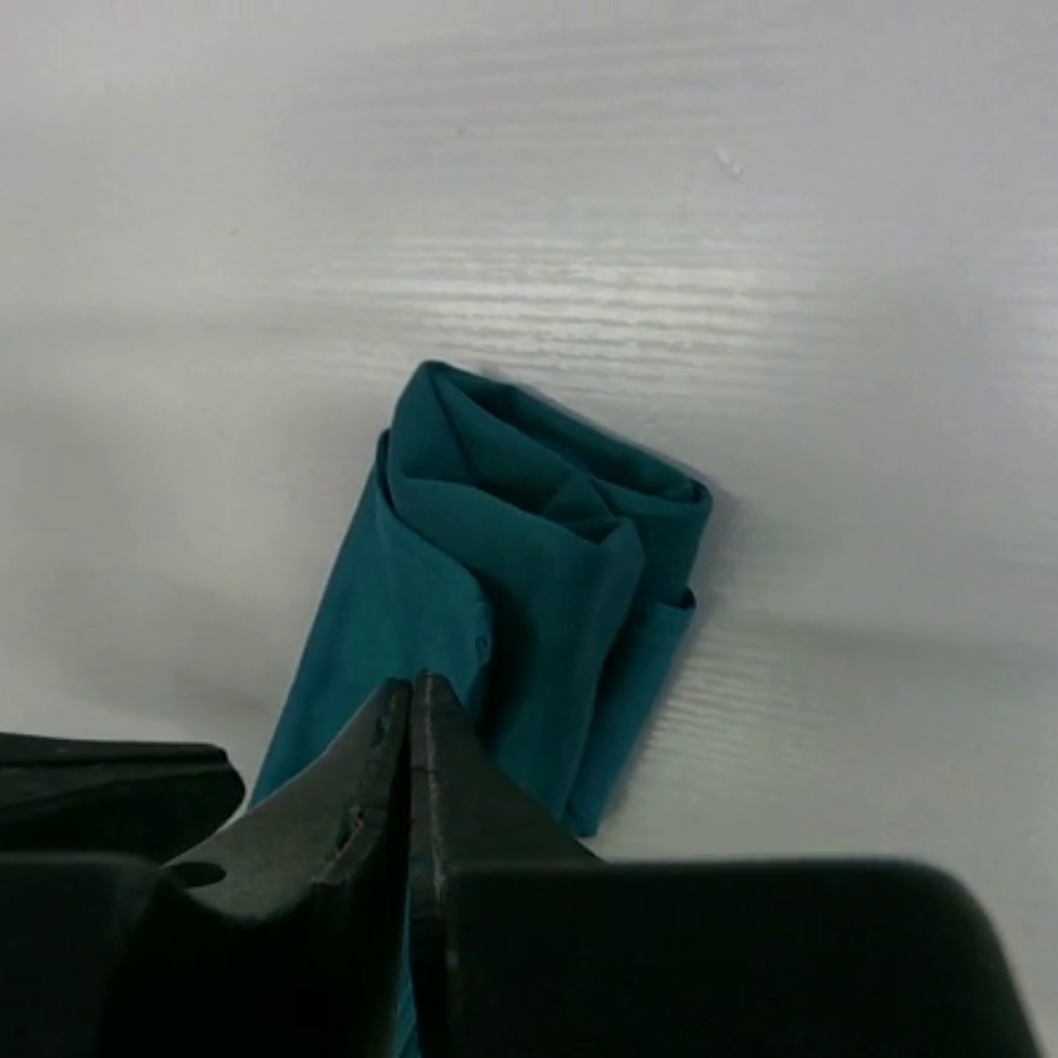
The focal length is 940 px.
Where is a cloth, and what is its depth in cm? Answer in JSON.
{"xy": [519, 548], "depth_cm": 18.8}
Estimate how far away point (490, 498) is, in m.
0.194
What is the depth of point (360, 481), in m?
0.242
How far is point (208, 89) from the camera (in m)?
0.240
